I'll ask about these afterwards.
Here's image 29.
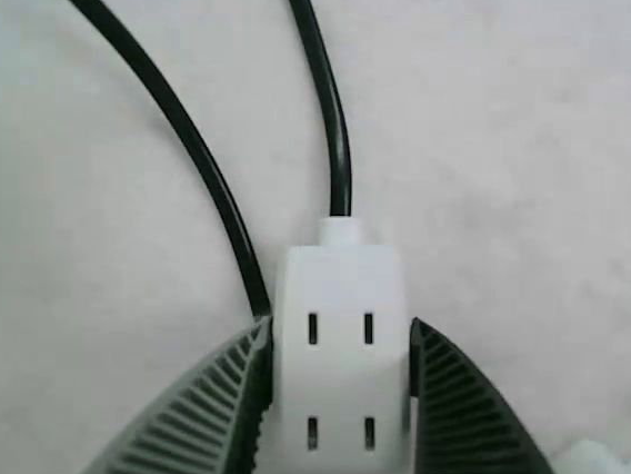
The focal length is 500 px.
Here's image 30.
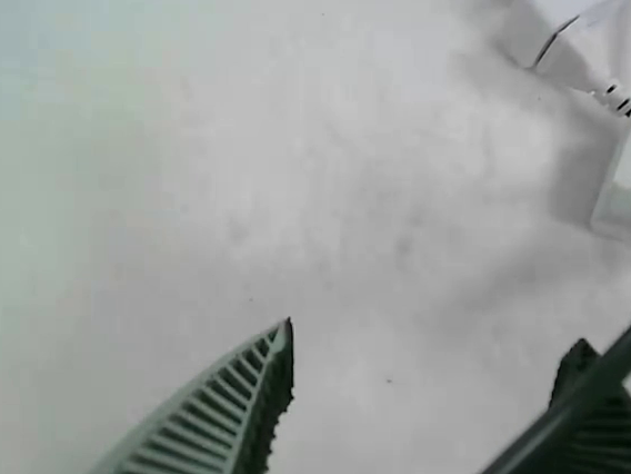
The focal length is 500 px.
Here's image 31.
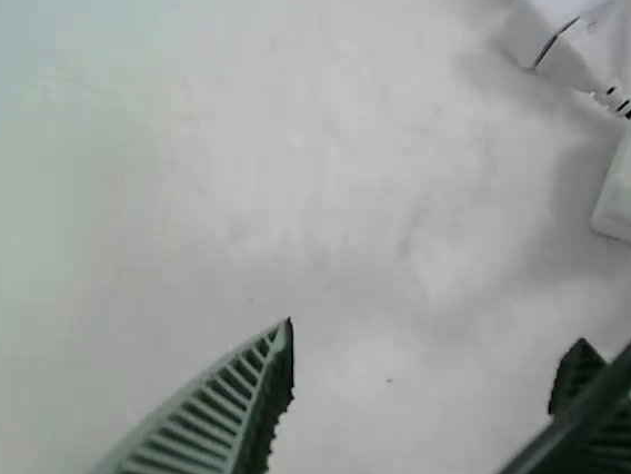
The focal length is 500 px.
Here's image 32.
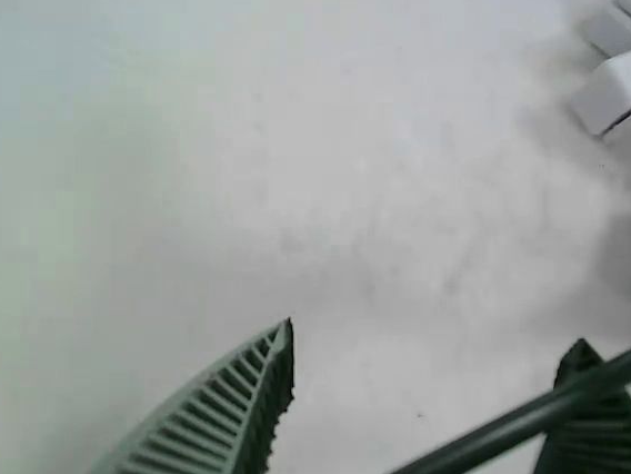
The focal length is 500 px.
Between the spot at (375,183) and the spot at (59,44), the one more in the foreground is the spot at (375,183).
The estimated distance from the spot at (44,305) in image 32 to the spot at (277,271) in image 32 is 3.8in.
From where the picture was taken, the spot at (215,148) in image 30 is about 8.5in away.
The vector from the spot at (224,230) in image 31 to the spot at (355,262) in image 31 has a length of 2.1in.
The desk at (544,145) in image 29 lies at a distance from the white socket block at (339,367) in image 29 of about 2.9in.
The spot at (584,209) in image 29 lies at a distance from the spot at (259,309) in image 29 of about 3.4in.
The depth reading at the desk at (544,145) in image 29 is 4.8in.
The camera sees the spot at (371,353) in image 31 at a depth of 7.2in.
